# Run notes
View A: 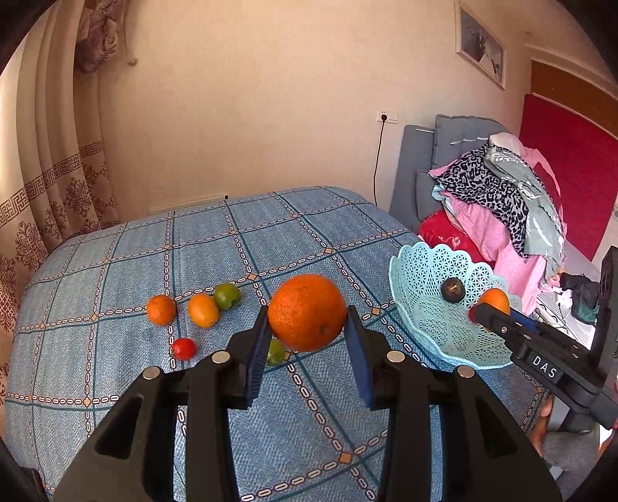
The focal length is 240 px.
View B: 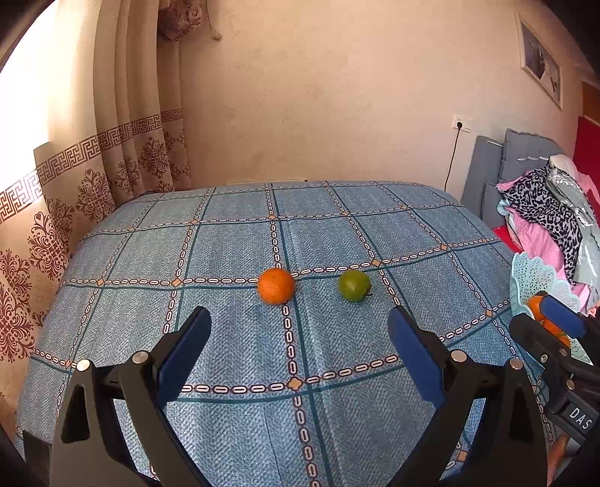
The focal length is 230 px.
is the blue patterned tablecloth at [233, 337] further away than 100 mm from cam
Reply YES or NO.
YES
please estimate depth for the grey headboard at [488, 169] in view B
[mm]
approx. 1083 mm
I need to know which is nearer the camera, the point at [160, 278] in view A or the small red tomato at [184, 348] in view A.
the small red tomato at [184, 348] in view A
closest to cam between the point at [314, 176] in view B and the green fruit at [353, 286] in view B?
the green fruit at [353, 286] in view B
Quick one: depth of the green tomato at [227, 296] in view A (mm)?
approx. 267 mm
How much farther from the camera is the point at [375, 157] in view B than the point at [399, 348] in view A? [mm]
895 mm
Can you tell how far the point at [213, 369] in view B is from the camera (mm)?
approx. 176 mm
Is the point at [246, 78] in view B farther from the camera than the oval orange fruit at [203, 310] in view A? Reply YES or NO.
YES
